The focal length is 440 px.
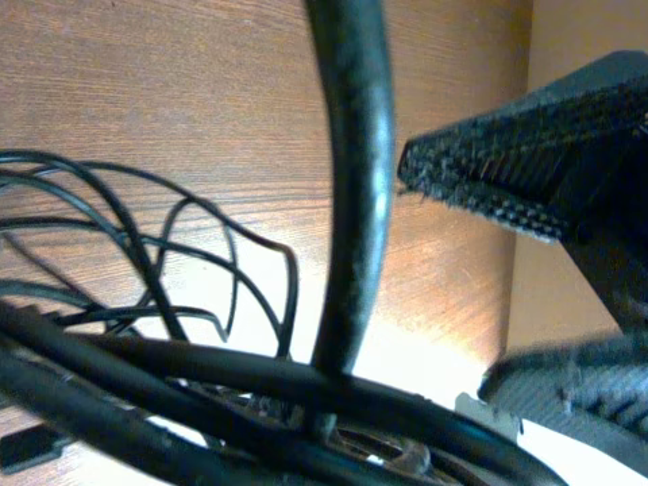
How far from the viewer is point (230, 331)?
0.398 meters

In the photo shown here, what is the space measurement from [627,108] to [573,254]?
5.5 centimetres

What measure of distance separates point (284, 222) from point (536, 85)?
0.651 m

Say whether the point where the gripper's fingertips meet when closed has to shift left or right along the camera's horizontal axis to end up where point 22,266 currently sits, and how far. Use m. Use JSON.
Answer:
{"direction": "left", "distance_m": 0.186}

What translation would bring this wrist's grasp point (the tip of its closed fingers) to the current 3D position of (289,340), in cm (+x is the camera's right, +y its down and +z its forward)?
(-2.9, 6.7, 35.6)

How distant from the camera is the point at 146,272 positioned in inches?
12.59

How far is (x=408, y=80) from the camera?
1.820 ft

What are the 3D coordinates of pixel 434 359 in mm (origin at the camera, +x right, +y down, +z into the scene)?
(172, 185, 704)

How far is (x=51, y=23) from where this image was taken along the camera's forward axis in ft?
0.861

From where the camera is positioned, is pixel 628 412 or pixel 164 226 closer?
pixel 628 412

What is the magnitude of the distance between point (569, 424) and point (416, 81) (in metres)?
0.536

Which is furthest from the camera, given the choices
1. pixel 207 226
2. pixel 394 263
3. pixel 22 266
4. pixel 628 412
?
pixel 394 263

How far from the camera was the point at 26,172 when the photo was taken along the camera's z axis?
0.860 feet

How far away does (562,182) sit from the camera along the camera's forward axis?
0.507 feet

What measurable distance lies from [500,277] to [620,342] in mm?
829

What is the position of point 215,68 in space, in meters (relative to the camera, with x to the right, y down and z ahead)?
(-0.089, -0.143, 0.352)

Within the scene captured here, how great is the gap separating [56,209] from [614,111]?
11.83 inches

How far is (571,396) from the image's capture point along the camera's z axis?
89 millimetres

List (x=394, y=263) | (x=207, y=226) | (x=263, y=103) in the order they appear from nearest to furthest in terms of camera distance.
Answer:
1. (x=207, y=226)
2. (x=263, y=103)
3. (x=394, y=263)

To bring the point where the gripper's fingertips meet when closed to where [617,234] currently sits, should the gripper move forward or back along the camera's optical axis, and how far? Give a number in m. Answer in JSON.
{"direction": "forward", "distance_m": 0.057}

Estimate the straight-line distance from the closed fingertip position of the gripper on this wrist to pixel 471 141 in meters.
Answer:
0.094

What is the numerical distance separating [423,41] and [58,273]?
0.500m

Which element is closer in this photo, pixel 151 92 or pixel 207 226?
pixel 151 92

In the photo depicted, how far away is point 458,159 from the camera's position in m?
0.142

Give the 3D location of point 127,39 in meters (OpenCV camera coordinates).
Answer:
(-0.138, -0.143, 0.298)

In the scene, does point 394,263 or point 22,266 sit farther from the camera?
point 394,263

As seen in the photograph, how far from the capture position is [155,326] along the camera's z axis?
0.342 meters
